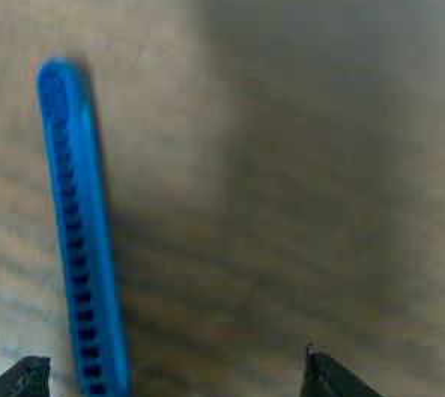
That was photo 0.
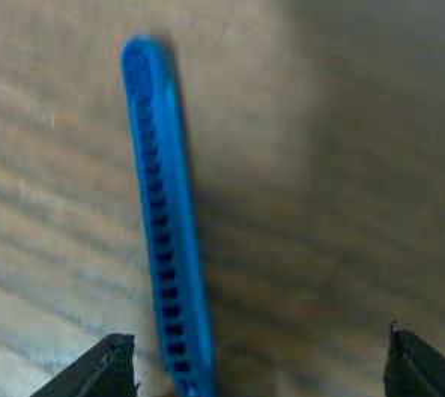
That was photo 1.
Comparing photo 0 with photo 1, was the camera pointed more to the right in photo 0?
Yes.
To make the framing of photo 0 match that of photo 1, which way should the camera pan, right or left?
Left.
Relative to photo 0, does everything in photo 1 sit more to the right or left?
Right.
